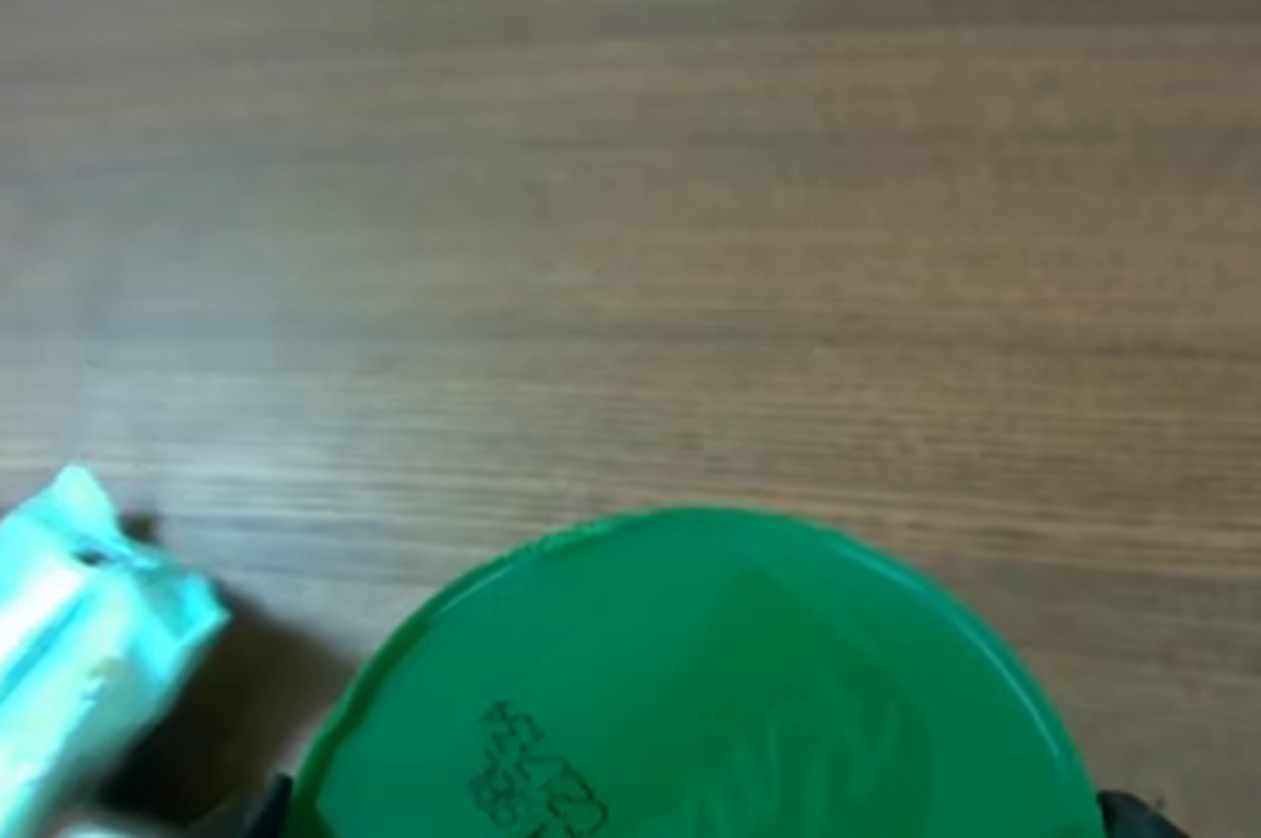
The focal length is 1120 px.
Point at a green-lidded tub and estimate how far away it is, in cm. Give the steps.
Pixel: (692, 829)
Endpoints: (300, 783), (1087, 783)
Span in the image = 1087 - 300 = 787 px
True span: about 5.9 cm
Distance = focal length * true span / span in the image = 1120 * 5.9 / 787 = 8.4 cm
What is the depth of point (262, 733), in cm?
25.7
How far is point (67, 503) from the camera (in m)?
0.27
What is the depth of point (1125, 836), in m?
0.08
